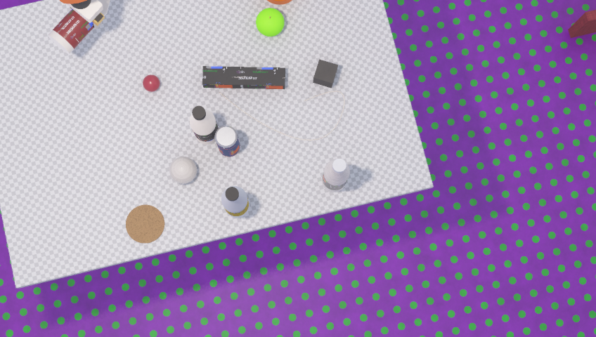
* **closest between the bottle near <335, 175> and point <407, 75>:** The bottle near <335, 175>
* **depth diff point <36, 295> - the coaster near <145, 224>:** 3.0 ft
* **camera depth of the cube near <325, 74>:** 7.3 ft
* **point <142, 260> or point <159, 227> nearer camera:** Point <159, 227>
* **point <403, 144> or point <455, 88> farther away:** Point <455, 88>
